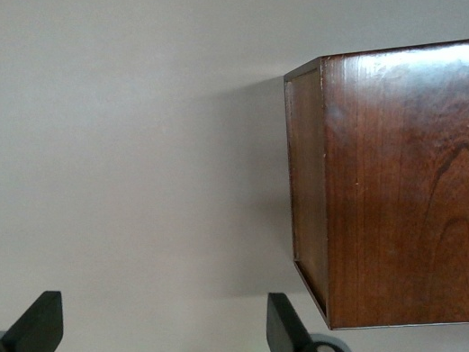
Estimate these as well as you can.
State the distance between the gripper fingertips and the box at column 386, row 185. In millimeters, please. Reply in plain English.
Something like 354 mm.
